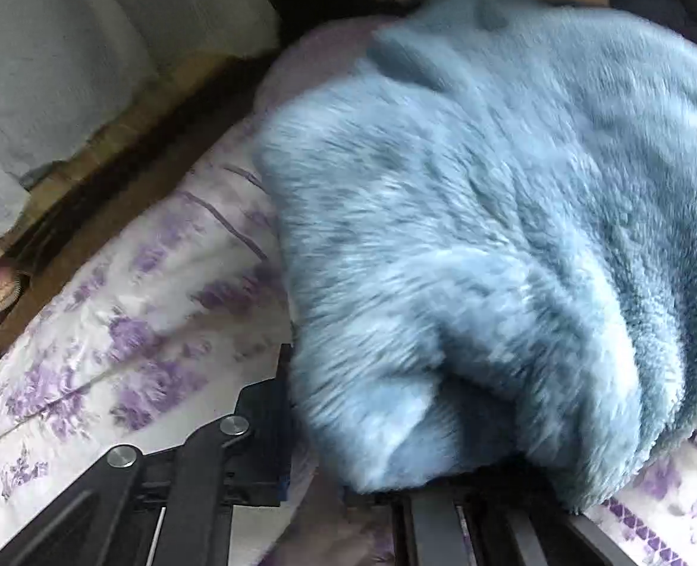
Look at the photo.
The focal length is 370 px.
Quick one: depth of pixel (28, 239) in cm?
approximately 32.0 centimeters
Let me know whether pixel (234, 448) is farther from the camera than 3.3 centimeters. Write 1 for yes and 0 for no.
1
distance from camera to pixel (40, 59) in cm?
approximately 24.5 centimeters
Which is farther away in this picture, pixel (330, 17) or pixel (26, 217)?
pixel (330, 17)
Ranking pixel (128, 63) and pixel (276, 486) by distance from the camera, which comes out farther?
pixel (128, 63)
